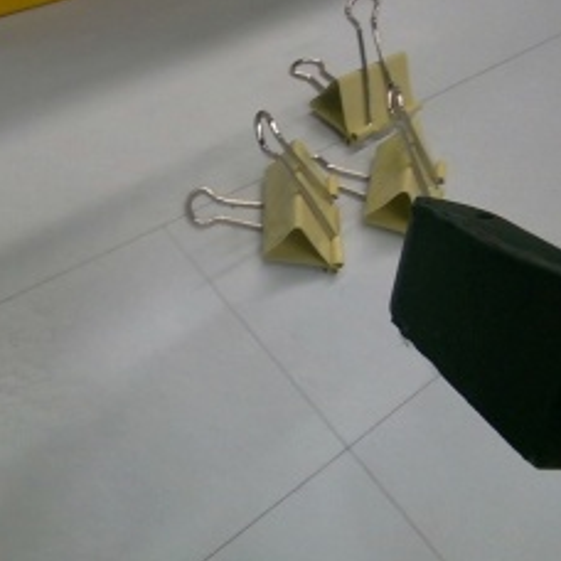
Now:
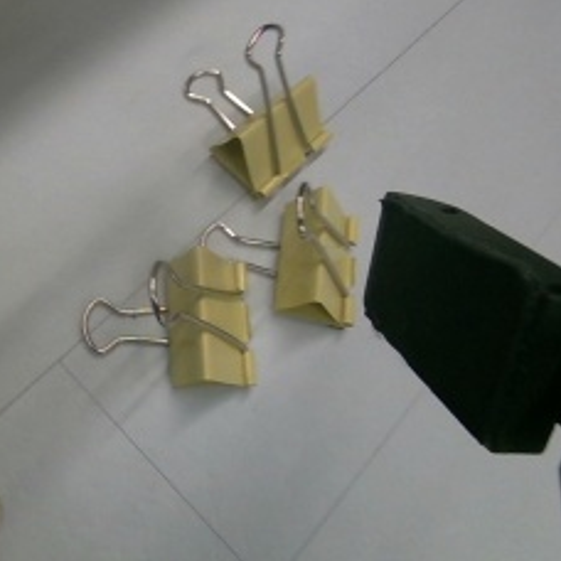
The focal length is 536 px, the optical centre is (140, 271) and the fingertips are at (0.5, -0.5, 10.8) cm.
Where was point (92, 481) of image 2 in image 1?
[180, 317]
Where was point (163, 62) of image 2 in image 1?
[275, 51]
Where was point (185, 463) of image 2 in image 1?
[269, 322]
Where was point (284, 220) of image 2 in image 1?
[374, 159]
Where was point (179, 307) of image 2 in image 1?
[274, 203]
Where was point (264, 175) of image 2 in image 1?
[358, 122]
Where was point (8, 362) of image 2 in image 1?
[119, 219]
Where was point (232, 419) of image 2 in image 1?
[318, 296]
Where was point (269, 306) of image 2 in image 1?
[357, 219]
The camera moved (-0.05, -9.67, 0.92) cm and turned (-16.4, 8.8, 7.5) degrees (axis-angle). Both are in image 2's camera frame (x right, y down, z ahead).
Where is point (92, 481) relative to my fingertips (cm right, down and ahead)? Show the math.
Match in image 1: (180, 317)
Lens distortion: small
Corrected for the turn = (180, 317) rotated by (16.4, -8.8, -7.5) degrees = (93, 162)
Parallax in y = 162 - 481 = -319 px
Pixels from centre = 162 - 271 = -109 px
Depth = (focal length · move down - pixels from centre · move ahead) / parallax = (536 · (-9.67) - (-109) · 0.92) / (-319) = (-5183.12 - (-100.28)) / (-319) = -5082.84 / (-319) = 15.9 cm
Right of the camera = (x - centre x) · depth / focal length = (92 - 140) · 15.9 / 536 = -1.4 cm
Down from the camera = (y - centre y) · depth / focal length = (481 - 271) · 15.9 / 536 = 6.2 cm
From the fingertips = (right, down, depth) - fingertips = (-1.4, 6.2, 15.9) - (0.5, -0.5, 10.8) = (-1.9, 6.7, 5.1) cm
Between the fingers? no
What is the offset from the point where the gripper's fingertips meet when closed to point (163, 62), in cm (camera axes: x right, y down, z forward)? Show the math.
Match in image 1: (275, 51)
Lens distortion: small
Corrected for the turn = (275, 51) rotated by (16.4, -8.8, -7.5) degrees = (161, -163)
Parallax in y = -163 - 62 = -225 px
Pixels from centre = -163 - 271 = -434 px
Depth = (focal length · move down - pixels from centre · move ahead) / parallax = (536 · (-9.67) - (-434) · 0.92) / (-225) = (-5183.12 - (-399.28)) / (-225) = -4783.84 / (-225) = 21.3 cm
Right of the camera = (x - centre x) · depth / focal length = (163 - 140) · 21.3 / 536 = 0.9 cm
Down from the camera = (y - centre y) · depth / focal length = (62 - 271) · 21.3 / 536 = -8.3 cm
From the fingertips = (right, down, depth) - fingertips = (0.9, -8.3, 21.3) - (0.5, -0.5, 10.8) = (0.4, -7.8, 10.5) cm
Between the fingers? no
